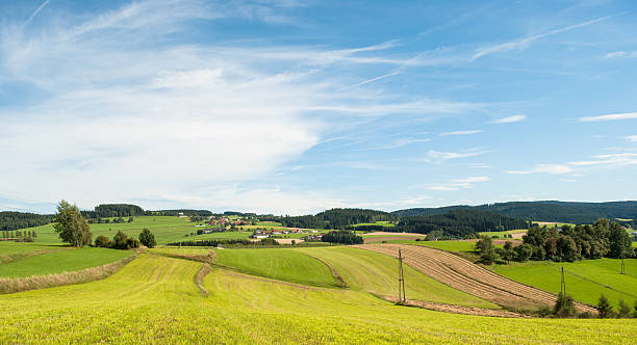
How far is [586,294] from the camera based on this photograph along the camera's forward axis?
75.6 meters

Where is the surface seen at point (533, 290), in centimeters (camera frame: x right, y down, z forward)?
(5261, 2891, 7875)

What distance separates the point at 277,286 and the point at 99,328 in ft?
177

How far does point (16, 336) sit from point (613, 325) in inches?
1390

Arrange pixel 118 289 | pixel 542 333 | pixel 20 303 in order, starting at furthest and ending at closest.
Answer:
pixel 118 289, pixel 20 303, pixel 542 333

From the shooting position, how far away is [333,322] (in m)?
19.5

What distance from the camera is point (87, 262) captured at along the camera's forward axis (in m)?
59.3

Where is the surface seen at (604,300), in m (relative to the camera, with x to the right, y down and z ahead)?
(49.17, 22.12, 55.38)

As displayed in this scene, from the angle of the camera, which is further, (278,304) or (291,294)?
(291,294)

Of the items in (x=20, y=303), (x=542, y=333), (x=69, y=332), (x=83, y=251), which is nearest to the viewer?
(x=69, y=332)

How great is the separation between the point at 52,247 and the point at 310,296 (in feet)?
199

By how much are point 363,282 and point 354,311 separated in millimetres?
37579

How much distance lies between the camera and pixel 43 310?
19.8 m

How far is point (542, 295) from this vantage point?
75.0m

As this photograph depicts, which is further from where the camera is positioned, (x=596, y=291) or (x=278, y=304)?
(x=596, y=291)

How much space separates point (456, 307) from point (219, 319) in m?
50.3

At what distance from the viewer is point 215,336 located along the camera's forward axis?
46.7 ft

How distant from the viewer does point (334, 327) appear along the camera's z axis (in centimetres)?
1753

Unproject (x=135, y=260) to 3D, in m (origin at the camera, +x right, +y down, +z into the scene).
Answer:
(-43.61, 21.00, 76.81)

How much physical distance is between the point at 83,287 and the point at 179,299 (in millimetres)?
18686

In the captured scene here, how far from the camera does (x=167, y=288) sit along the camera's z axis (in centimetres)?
4753

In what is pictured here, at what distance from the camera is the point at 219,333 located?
1471cm
